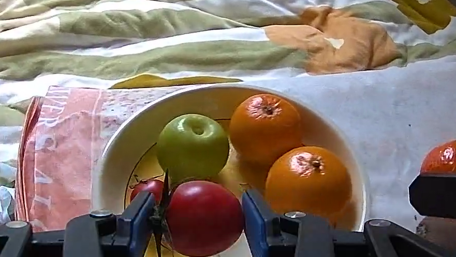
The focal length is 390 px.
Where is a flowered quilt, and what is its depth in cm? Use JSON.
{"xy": [100, 12], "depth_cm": 79.0}
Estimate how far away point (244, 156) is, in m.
0.297
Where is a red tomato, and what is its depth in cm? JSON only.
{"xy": [206, 218], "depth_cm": 13.5}
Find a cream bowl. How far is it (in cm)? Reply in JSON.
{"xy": [111, 157], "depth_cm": 28.4}
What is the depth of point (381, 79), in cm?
40.4
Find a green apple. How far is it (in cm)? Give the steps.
Location: (192, 146)
Endpoints: (157, 156), (228, 139)
Size in pixels = √((228 − 157)² + (156 − 139)²) = 73 px
Actual size ≈ 5.3 cm
Depth = focal length × actual size / size in pixels = 390 × 5.3 / 73 = 28.3 cm
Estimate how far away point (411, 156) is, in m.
0.322
